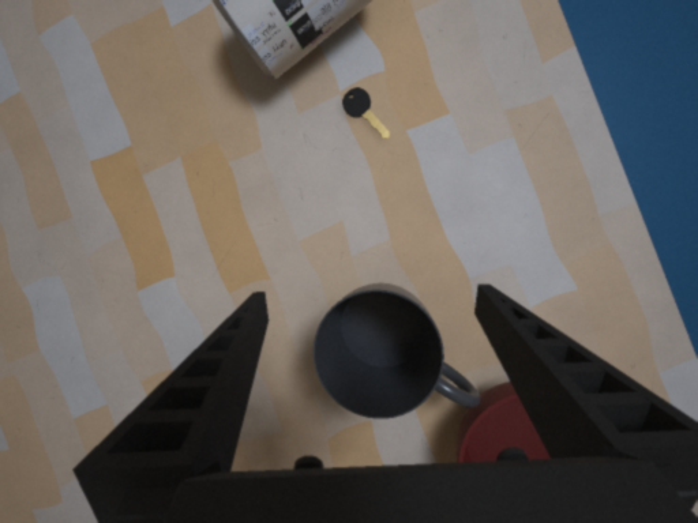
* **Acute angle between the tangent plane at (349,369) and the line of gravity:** 5 deg
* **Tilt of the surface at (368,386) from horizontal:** 87 deg
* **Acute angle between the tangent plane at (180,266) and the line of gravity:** 90 deg
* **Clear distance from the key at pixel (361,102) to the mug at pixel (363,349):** 0.13m
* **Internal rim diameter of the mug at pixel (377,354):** 0.08m
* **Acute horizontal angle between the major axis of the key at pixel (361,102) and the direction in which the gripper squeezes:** 42 deg
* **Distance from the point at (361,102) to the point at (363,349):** 0.22m
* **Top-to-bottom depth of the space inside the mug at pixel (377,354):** 0.09m
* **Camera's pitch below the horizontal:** 82 deg
